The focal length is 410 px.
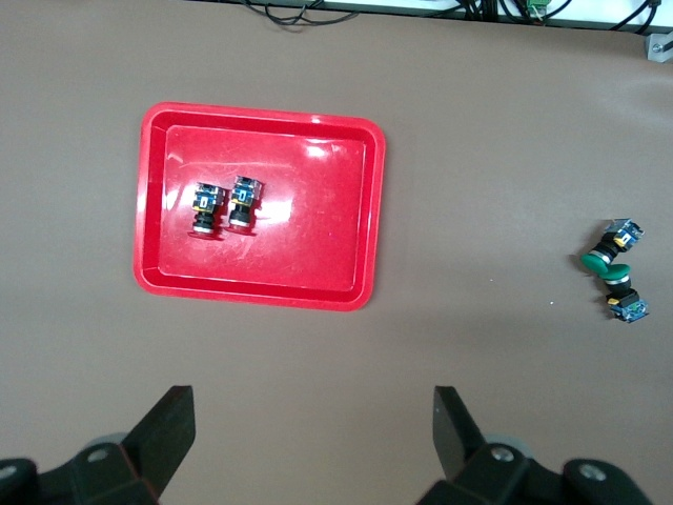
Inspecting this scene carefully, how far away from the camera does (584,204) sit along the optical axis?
0.587m

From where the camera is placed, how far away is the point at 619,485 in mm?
92

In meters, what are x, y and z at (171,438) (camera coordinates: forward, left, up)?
(0.132, 0.055, -0.059)

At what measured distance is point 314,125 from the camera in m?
0.554

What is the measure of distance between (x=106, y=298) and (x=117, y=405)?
0.162 meters

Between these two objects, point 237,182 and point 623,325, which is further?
point 623,325

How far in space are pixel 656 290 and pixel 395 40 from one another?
52.6 cm

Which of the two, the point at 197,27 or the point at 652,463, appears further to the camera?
the point at 652,463

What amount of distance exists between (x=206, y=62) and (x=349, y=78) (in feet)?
0.669

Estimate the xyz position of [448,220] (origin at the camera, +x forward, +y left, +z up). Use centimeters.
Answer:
(58.9, -15.7, 5.3)

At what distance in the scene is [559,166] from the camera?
58.4cm

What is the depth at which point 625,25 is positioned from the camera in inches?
22.47

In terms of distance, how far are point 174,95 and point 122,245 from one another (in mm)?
229

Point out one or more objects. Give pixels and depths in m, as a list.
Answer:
- red tray [314,210]: 0.586 m

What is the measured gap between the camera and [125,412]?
0.604 m

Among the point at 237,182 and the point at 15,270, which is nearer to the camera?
the point at 237,182

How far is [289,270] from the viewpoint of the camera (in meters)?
0.591

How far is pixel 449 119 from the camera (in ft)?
1.901
